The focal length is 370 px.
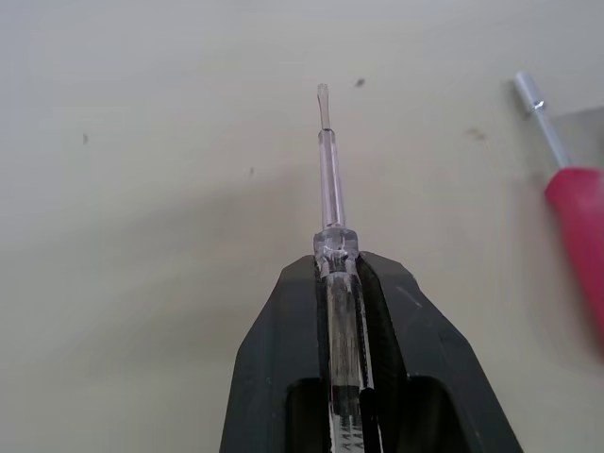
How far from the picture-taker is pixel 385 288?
7.5 cm

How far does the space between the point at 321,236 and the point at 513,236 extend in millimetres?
76

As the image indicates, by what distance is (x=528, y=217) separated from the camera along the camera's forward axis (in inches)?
5.38

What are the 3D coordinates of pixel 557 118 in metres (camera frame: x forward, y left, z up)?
(0.162, -0.113, 0.048)

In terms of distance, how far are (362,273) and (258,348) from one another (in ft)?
0.112

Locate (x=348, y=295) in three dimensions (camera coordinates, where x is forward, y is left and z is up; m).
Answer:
(0.083, -0.010, -0.015)

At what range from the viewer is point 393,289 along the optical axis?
0.244 ft

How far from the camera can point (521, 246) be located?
12.9 cm

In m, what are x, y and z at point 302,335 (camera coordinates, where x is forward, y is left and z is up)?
(0.066, 0.000, -0.019)

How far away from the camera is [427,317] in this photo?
0.222ft

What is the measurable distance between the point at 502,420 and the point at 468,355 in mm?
11

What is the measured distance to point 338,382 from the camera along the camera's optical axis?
6.9cm

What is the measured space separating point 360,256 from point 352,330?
24mm

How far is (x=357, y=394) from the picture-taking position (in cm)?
6.8

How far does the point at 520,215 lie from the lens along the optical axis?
137mm

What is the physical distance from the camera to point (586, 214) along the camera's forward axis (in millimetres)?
124
